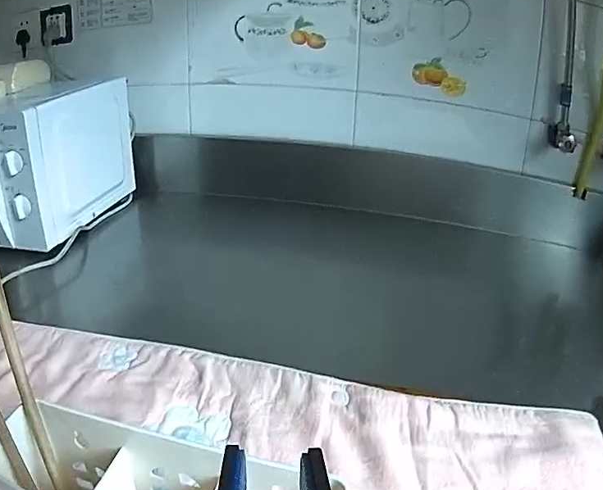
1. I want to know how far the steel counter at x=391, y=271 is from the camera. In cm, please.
Close to 76.2 cm.
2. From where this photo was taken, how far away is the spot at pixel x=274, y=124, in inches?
I'd estimate 38.6 in.
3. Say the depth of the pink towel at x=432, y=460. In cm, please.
I'd say 41.0 cm.
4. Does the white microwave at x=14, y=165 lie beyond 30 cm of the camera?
yes
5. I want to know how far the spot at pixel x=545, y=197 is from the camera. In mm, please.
About 898 mm from the camera.
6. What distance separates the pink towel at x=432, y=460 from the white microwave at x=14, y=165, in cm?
Roughly 70.4 cm in a straight line.
